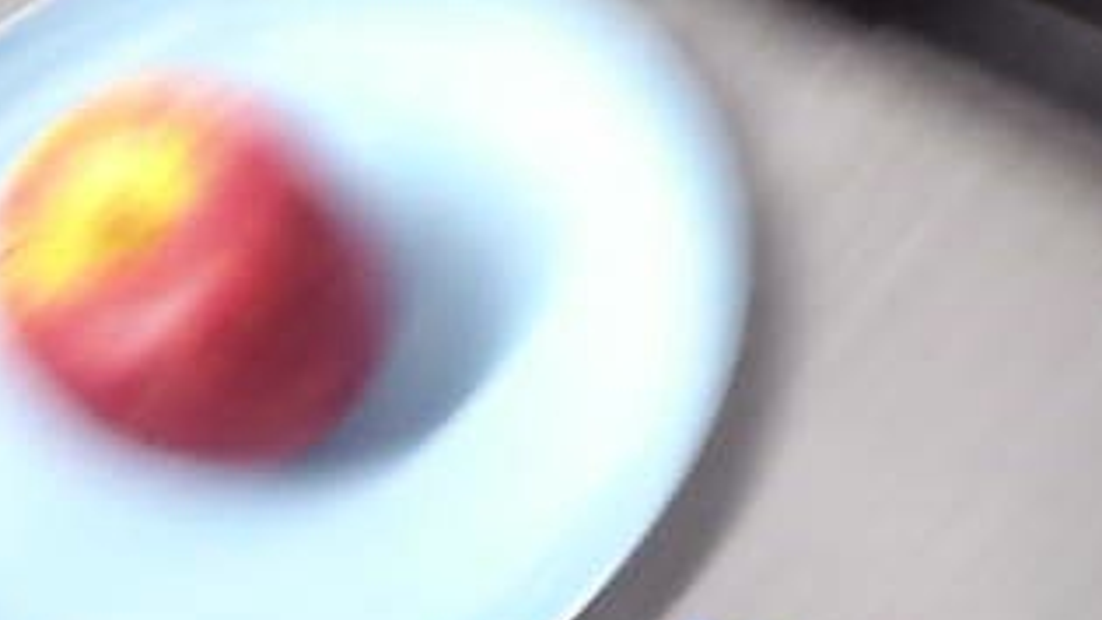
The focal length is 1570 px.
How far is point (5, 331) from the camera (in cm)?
27.5
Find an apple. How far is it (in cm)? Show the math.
Position in the image: (183, 274)
Opposite edges: (61, 124), (316, 444)
Apparent size = √((316 - 61)² + (444 - 124)²) = 409 px
Actual size ≈ 7.4 cm
Depth = focal length · actual size / apparent size = 1570 · 7.4 / 409 = 28.4 cm
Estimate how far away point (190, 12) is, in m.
0.371
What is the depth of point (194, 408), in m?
0.275
